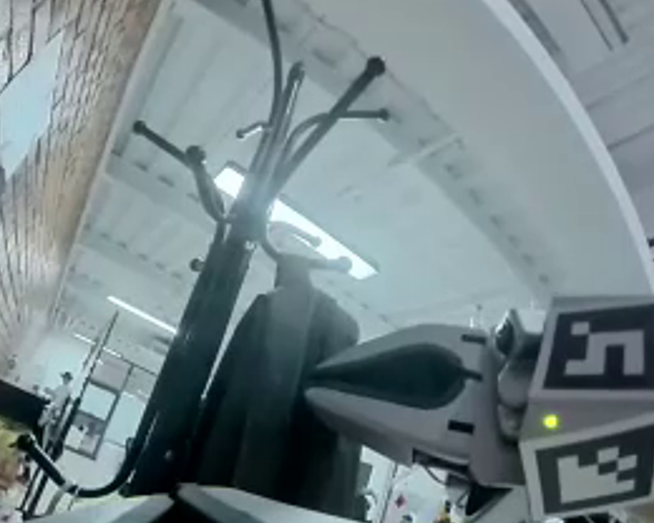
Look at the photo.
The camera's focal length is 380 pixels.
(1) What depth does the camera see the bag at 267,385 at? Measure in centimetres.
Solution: 26.2
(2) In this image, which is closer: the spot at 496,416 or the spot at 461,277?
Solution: spot at 496,416
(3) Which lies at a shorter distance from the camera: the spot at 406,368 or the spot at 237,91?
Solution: spot at 406,368
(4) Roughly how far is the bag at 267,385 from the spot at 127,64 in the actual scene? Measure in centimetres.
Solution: 139.7
